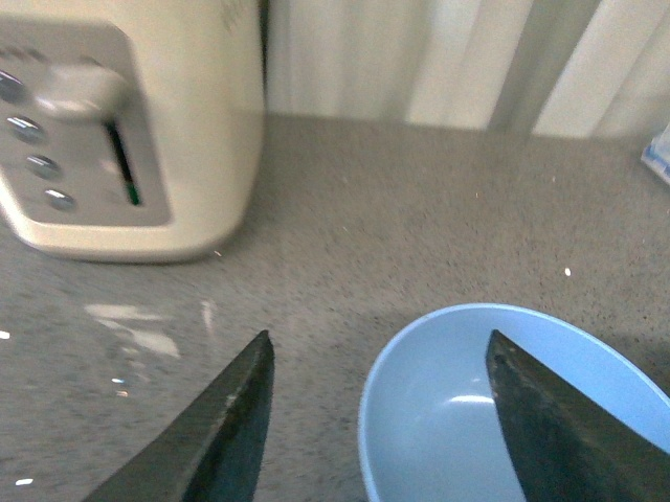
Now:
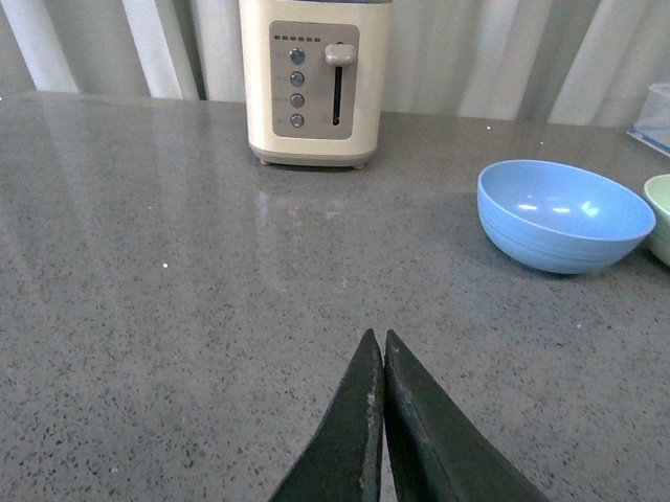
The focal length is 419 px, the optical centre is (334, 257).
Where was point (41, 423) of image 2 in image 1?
out of view
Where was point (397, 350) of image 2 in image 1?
on the gripper
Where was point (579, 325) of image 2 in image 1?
out of view
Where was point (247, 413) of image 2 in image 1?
out of view
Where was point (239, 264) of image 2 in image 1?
out of view
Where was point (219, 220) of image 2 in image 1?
out of view
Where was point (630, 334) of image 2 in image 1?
out of view
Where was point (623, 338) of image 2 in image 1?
out of view
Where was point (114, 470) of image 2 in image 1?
out of view
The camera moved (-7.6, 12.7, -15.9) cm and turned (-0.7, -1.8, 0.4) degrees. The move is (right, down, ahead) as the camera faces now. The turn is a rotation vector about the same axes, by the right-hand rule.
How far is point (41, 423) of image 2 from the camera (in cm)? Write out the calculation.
Match in image 1: out of view, so can't triangulate
Depth ≈ 21.4 cm
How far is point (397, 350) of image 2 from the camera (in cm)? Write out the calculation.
Match in image 1: it moves with the camera, so can't triangulate
Depth ≈ 9.0 cm
